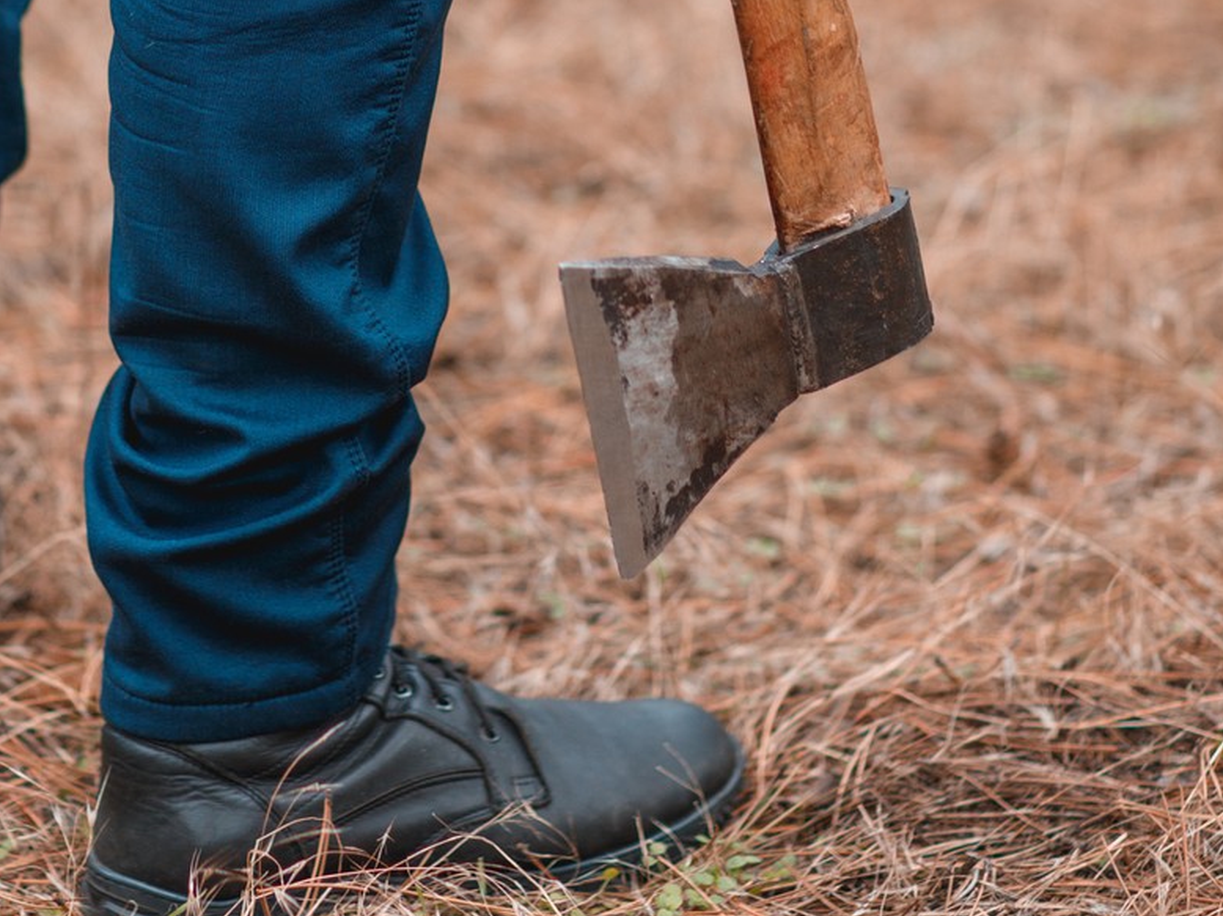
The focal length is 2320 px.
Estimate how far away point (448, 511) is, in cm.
150.6
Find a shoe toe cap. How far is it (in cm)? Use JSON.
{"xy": [632, 770], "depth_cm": 114.2}
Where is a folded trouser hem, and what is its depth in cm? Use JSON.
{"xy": [231, 712], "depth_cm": 104.9}
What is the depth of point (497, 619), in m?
1.366
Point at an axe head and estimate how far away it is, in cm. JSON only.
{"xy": [727, 355], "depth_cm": 100.0}
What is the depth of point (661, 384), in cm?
98.1
